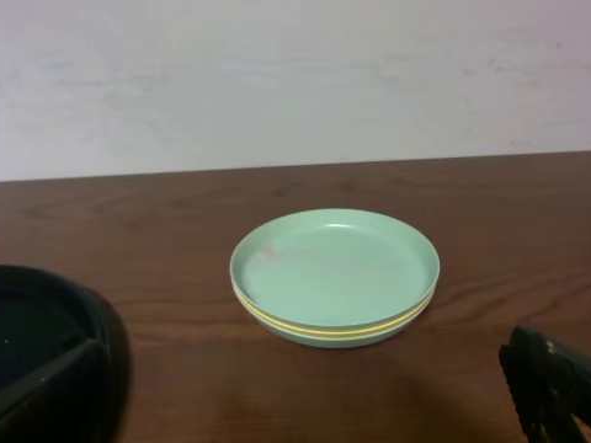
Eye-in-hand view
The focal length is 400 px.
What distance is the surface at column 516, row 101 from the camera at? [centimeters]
58 centimeters.
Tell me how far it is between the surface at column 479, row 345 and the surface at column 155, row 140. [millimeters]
492 millimeters.
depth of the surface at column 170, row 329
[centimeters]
33 centimeters.
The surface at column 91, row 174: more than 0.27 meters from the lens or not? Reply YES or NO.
YES.
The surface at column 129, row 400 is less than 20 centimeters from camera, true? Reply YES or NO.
NO.
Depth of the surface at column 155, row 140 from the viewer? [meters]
0.58 meters.
